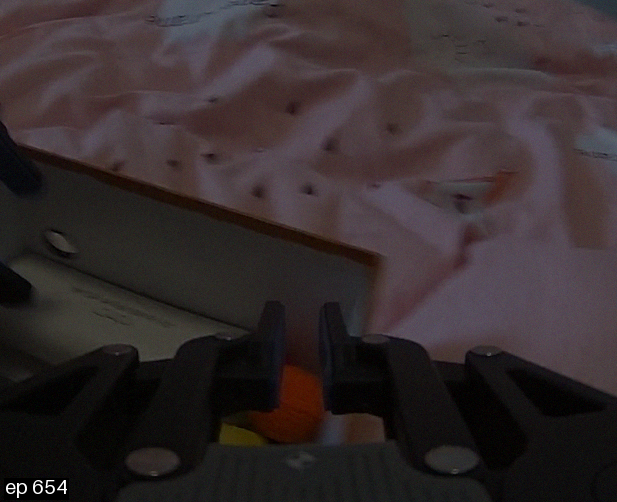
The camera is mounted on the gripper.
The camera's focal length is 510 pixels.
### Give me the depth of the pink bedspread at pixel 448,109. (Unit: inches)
19

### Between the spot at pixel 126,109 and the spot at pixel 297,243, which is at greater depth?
spot at pixel 126,109

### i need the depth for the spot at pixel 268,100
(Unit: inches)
18

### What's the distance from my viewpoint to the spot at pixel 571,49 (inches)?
27

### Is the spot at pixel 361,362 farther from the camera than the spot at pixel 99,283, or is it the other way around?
spot at pixel 99,283

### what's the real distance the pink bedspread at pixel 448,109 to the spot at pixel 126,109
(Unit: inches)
12

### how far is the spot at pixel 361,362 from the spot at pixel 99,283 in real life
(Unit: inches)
9

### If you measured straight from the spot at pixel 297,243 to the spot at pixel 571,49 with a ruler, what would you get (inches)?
27

